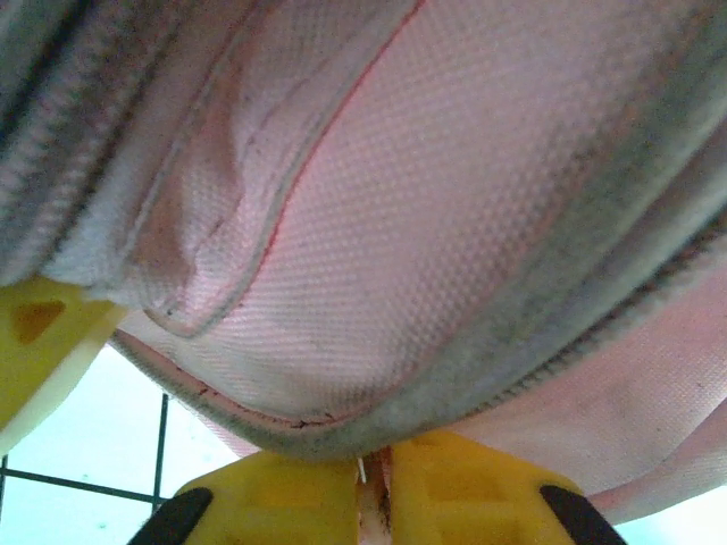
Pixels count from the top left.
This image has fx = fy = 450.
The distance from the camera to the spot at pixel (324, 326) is 6 cm.
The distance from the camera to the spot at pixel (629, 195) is 5 cm.
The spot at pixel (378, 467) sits 8 cm from the camera.
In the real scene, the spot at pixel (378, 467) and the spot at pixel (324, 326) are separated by 3 cm, point to point.
